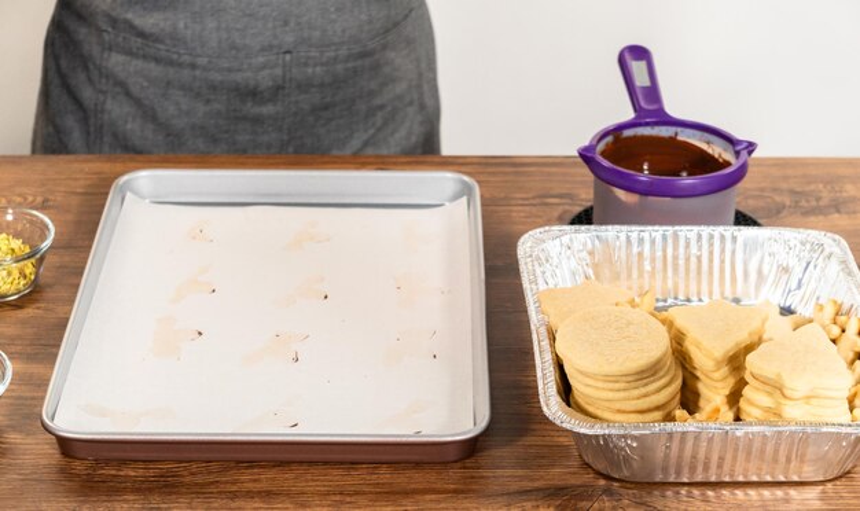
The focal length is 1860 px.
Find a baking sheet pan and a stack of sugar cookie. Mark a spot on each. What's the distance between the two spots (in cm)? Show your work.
Baking sheet pan: pixel (278, 319), depth ~ 152.5 cm
Stack of sugar cookie: pixel (620, 364), depth ~ 132.4 cm
Difference across the image ~ 26.1 cm
Depth difference = 152.5 - 132.4 = 20.1 cm
Distance = sqrt(difference across the image**2 + depth difference**2) = sqrt(26.1**2 + 20.1**2) = 32.9 cm
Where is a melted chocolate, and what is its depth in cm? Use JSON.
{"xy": [661, 155], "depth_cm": 158.1}
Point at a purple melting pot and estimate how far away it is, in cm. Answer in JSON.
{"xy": [654, 188], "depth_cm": 152.4}
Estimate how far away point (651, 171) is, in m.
1.573
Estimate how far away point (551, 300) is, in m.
1.419
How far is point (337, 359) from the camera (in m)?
1.477
